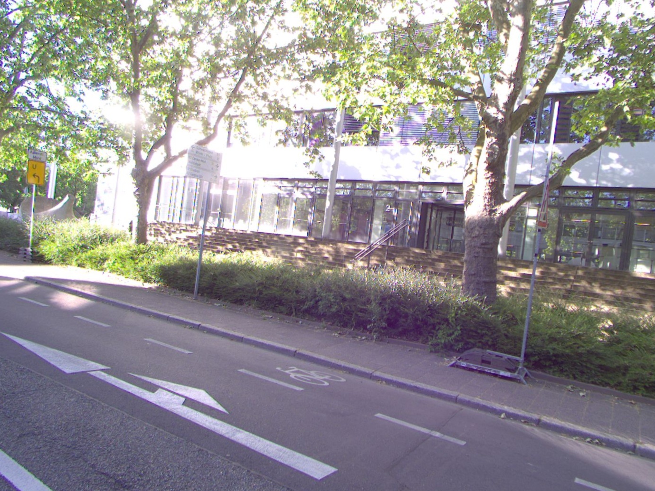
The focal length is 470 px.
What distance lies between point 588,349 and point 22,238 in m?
17.1

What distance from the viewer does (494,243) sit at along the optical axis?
8.52 metres

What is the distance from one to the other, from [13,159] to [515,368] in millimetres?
22855

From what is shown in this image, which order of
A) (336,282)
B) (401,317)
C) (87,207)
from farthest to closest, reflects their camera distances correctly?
(87,207) > (336,282) > (401,317)

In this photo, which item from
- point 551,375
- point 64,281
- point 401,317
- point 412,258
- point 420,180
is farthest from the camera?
point 420,180

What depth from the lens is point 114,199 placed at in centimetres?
2905

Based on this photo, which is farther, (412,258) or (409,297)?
(412,258)

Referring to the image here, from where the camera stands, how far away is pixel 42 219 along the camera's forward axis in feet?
59.0

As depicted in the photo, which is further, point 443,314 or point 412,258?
point 412,258

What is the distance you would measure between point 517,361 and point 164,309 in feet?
22.4

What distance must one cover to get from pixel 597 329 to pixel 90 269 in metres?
13.3

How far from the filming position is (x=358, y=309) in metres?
9.19

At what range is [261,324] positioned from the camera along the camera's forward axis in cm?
940

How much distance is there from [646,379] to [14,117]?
25069 millimetres

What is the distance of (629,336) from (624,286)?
6908 mm

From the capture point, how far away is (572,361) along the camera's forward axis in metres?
7.15

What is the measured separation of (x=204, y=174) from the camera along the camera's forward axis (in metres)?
11.2

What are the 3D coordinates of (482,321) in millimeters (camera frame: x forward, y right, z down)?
(7869, 2639, 1245)

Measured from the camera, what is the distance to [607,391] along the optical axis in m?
6.77

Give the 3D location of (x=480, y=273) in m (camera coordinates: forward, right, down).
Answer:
(8.54, 2.82, 0.49)

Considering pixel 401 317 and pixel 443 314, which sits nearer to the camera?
pixel 443 314

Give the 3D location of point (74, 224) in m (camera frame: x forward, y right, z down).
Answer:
(16.83, -8.95, -0.72)

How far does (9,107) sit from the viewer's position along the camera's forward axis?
18.9 meters
